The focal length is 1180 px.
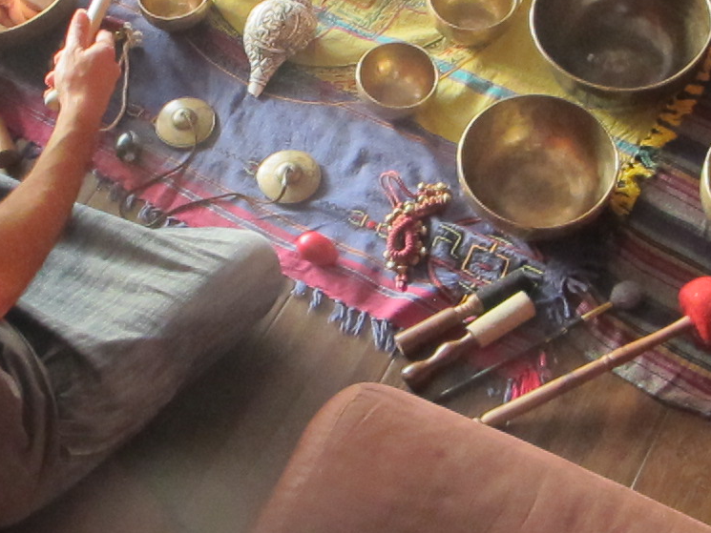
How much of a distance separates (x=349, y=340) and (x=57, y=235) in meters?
0.59

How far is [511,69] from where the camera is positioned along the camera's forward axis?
6.59 ft

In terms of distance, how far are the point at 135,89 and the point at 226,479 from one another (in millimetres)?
717

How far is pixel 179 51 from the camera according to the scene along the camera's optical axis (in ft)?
6.87

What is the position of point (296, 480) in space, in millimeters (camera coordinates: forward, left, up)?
(1608, 81, -279)

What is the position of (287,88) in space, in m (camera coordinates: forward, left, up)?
(2.04, 0.12, 0.31)

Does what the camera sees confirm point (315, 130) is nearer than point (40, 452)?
No

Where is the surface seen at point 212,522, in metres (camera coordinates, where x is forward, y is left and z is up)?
(1.79, 0.21, -0.37)

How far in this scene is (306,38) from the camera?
78.0 inches

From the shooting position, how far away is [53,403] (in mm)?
1552

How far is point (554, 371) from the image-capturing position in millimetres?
1825

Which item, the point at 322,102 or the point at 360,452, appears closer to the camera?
the point at 360,452

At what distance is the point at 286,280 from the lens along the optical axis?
1919 millimetres

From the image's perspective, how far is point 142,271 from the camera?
1.72 meters

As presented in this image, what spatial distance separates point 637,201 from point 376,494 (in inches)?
25.6

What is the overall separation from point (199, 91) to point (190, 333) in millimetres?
544

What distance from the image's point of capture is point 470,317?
1.84 meters

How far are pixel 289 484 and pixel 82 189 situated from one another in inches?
26.9

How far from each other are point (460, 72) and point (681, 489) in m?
0.73

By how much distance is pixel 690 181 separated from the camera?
1.91 meters
